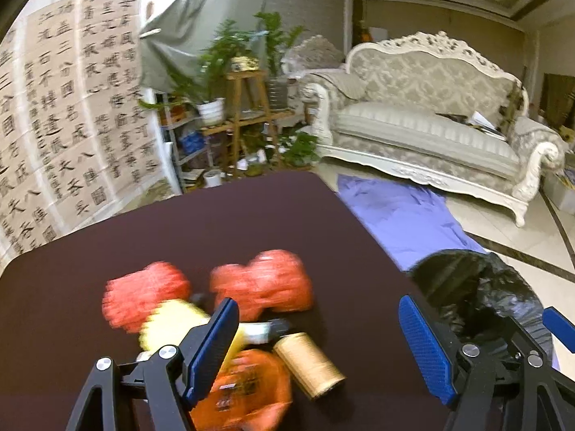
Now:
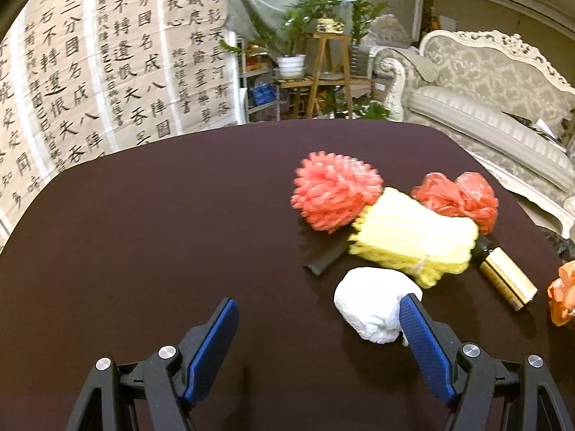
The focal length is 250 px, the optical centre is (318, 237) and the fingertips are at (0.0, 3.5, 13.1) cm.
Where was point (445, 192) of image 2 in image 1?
[234, 284]
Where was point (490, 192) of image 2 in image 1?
[290, 272]
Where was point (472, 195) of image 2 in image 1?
[265, 280]
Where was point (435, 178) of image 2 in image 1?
[224, 271]
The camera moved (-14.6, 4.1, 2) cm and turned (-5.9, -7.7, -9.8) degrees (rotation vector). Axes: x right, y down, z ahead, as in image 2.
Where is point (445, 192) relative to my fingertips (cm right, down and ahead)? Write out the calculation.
In image 1: (234, 284)
Lens distortion: too large to triangulate
Depth by eye: about 17.5 cm
Right of the camera: about 9.9 cm
Down from the camera: about -3.5 cm
From the fingertips = (right, down, depth) - fingertips = (9.9, -3.5, 17.5) - (0.0, 3.5, 13.1) = (9.9, -7.0, 4.4) cm
If I closed now, would that point be between the fingertips? no
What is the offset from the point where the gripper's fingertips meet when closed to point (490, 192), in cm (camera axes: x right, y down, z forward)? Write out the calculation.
In image 1: (290, 272)
Lens distortion: too large to triangulate
Depth by eye: about 17.1 cm
Right of the camera: about 14.4 cm
Down from the camera: about -3.8 cm
From the fingertips = (right, down, depth) - fingertips = (14.4, -3.8, 17.1) - (0.0, 3.5, 13.1) = (14.4, -7.3, 4.0) cm
If I closed now, would that point be between the fingertips? no
